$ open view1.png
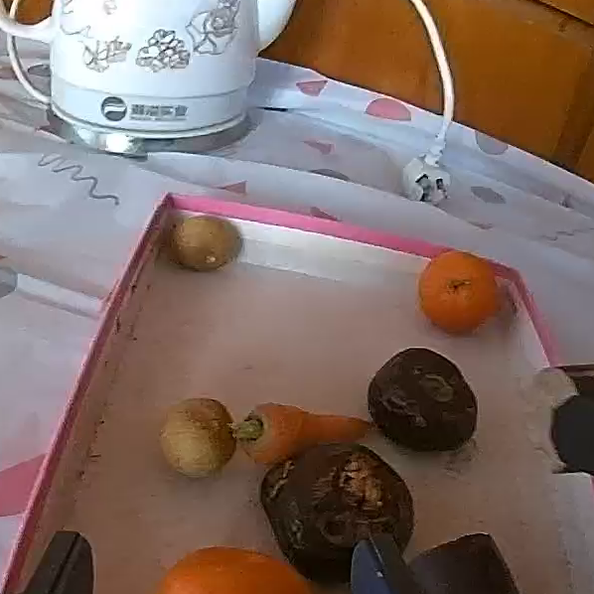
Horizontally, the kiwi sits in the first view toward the left.
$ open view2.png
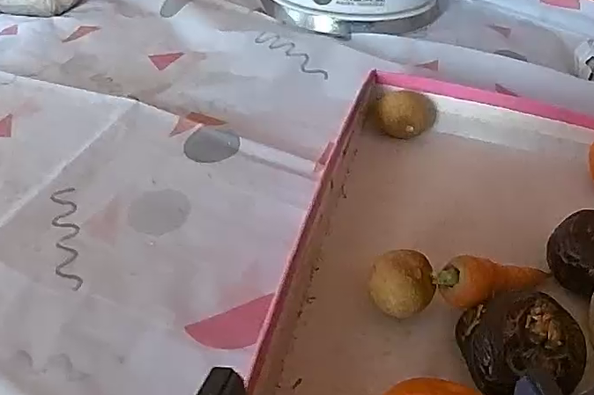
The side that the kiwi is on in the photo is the right.
